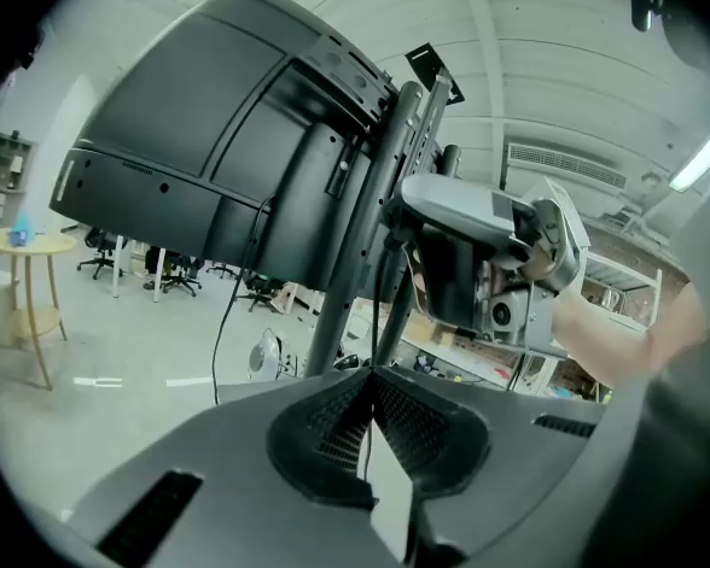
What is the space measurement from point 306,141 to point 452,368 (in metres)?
2.41

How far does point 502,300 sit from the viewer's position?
11.0 cm

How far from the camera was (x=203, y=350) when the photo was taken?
4.230ft

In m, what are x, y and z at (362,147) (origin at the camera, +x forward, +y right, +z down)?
(0.335, 0.013, -0.292)

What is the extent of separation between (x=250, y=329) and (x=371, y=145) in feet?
7.33

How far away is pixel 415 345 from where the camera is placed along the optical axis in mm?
1629

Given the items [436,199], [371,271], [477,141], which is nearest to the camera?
[436,199]

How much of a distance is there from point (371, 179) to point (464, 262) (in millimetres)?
227

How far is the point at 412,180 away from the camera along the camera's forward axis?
3.93 inches

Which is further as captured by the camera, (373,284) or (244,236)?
(373,284)

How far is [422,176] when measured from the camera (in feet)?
0.32

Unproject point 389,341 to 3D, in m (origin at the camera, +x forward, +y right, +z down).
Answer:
(0.449, 0.087, 0.149)

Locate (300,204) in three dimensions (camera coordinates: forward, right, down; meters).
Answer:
(0.302, -0.098, -0.140)

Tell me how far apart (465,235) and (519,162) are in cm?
219.7

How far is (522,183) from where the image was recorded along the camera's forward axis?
1406mm

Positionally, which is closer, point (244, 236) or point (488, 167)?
point (244, 236)

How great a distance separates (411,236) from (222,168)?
314mm

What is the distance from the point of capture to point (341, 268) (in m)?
0.29

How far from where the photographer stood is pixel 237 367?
130.8cm

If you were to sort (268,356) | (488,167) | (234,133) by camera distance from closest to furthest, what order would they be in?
(234,133) → (268,356) → (488,167)

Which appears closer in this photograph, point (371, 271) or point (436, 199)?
point (436, 199)

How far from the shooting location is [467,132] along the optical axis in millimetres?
1423

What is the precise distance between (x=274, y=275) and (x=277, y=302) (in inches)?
103.52
